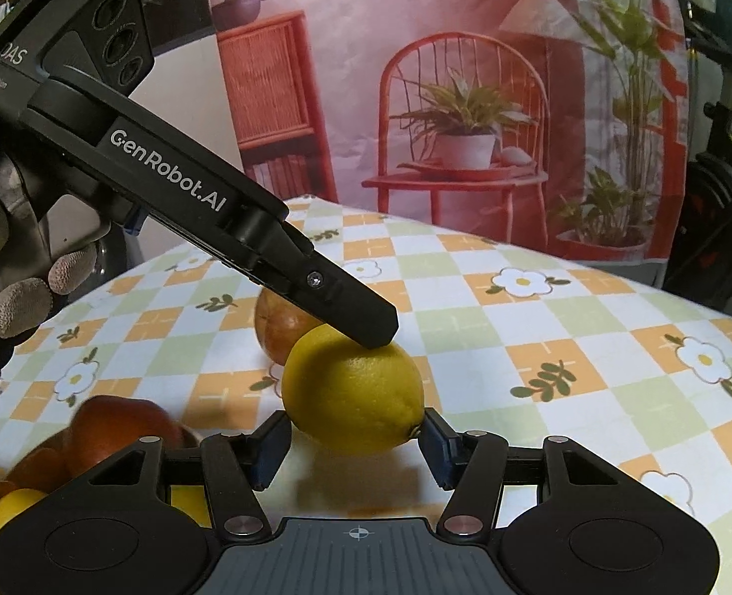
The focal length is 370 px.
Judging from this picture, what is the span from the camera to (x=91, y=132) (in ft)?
0.21

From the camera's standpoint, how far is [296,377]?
0.423 feet

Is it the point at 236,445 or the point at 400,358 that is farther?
the point at 400,358

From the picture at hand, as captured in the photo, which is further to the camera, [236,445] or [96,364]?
[96,364]

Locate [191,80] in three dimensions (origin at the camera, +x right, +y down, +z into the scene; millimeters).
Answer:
(-547, -712, 960)

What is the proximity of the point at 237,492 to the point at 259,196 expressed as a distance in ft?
0.21

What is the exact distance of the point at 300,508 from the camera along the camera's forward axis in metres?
0.16

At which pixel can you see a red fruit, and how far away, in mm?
(117, 429), 130 mm

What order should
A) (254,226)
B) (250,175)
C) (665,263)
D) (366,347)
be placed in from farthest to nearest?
(665,263)
(250,175)
(366,347)
(254,226)

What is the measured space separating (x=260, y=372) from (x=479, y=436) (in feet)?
0.61

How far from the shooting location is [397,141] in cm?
80.1

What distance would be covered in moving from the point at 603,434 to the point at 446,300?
0.17 metres

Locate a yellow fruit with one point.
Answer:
(7,514)

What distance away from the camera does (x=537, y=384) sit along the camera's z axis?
0.687 feet

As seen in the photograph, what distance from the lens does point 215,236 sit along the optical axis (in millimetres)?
81

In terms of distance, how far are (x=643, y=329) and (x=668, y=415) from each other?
0.313 feet

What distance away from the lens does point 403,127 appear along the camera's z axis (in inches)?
30.80

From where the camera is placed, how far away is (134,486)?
5.8 centimetres

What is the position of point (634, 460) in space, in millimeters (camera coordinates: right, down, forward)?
(144, 82, 146)
